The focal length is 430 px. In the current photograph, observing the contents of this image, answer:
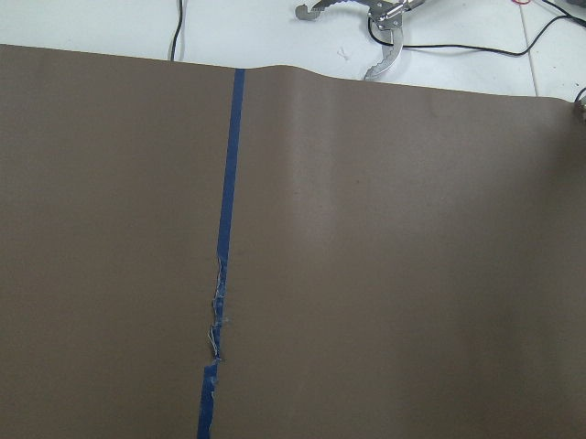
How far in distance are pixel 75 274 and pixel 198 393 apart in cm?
14.0

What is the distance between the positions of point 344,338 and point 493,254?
164 mm

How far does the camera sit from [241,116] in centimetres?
41.8

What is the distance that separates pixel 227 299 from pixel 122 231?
0.109m

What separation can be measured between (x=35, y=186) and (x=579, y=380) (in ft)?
1.647

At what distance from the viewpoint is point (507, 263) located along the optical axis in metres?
0.395

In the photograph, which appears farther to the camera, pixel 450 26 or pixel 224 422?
pixel 450 26

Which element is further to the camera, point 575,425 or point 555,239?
point 555,239

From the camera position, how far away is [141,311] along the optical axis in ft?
1.139

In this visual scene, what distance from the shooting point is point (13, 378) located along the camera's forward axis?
321mm

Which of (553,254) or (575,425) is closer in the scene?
(575,425)

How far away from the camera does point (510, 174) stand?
0.427 meters

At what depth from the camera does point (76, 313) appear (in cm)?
34.1

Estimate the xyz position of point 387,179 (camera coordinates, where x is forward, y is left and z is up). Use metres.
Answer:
(0.411, -0.091, 0.041)

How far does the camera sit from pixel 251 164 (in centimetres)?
40.2

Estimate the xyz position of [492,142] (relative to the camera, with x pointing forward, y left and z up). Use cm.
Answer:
(43.8, -20.4, 8.2)

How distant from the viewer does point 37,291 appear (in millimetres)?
344

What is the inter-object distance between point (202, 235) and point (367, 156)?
17.5cm

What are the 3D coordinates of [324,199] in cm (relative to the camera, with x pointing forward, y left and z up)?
(39.7, -2.9, 2.1)

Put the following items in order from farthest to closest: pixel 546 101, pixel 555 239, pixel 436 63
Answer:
pixel 436 63
pixel 546 101
pixel 555 239

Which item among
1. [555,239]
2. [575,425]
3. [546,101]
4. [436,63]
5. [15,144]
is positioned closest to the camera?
[575,425]

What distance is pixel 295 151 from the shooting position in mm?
411

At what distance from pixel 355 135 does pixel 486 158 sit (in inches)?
5.32
